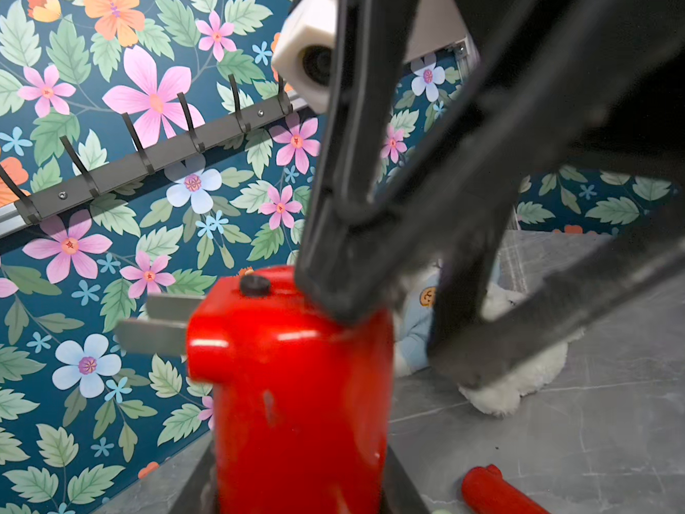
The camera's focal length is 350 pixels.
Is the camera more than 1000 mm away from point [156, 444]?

nope

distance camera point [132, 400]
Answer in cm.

49.2 cm

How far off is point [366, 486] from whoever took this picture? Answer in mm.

67 mm

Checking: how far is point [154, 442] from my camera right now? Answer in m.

0.514 m

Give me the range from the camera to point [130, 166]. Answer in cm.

43.7 cm

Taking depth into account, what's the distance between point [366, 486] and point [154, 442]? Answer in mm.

588 mm

